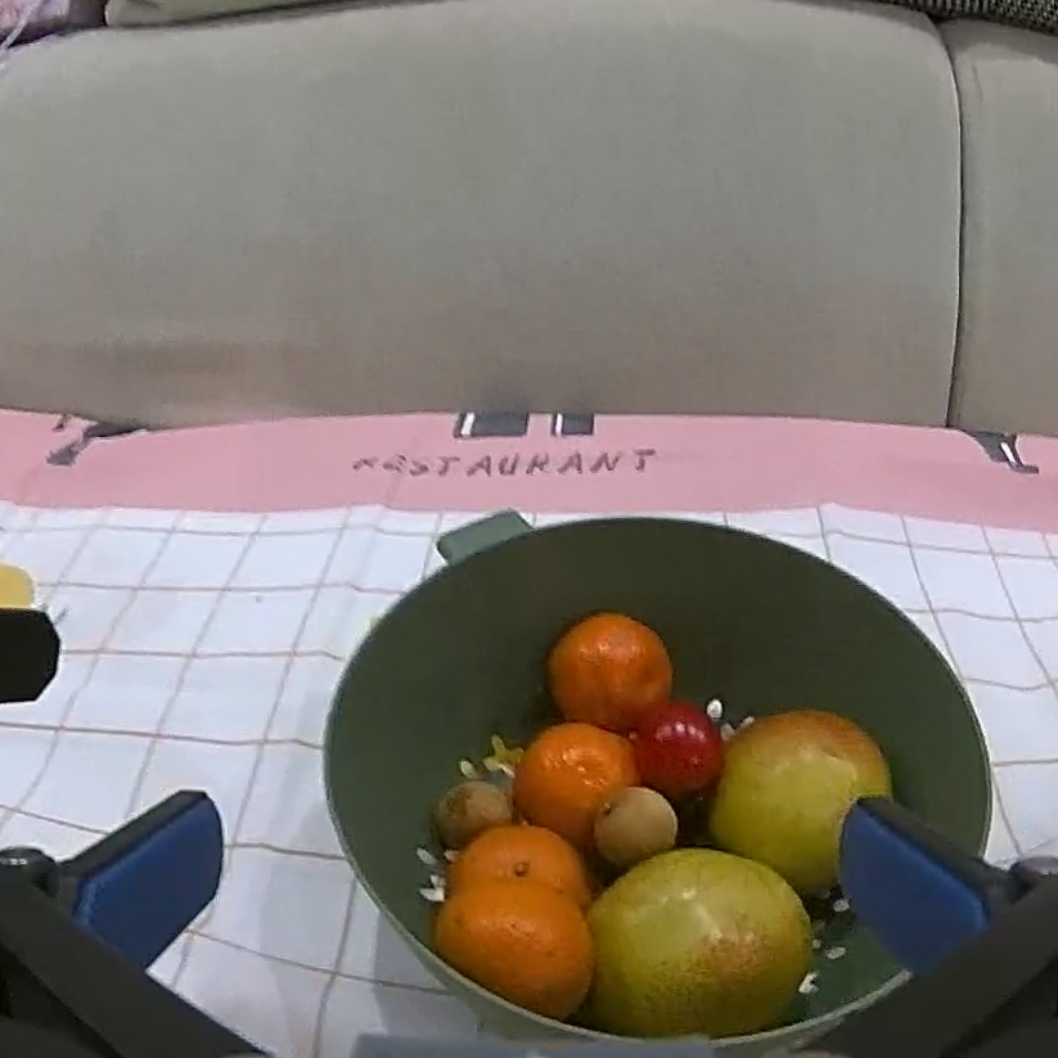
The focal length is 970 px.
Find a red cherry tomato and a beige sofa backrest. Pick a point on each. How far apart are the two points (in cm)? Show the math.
Red cherry tomato: at (674, 747), depth ≈ 30.6 cm
Beige sofa backrest: at (419, 197), depth ≈ 56.3 cm
Difference in the image plane ≈ 31.1 cm
Depth difference = 56.3 - 30.6 = 25.7 cm
Distance = √(difference in the image plane² + depth difference²) = √(31.1² + 25.7²) = 40.3 cm
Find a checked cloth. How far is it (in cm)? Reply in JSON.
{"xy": [215, 608], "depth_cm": 43.5}
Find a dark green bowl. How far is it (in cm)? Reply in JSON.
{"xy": [409, 684], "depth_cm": 31.4}
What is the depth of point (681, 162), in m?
0.543
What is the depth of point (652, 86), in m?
0.536
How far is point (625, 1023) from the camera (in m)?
0.242
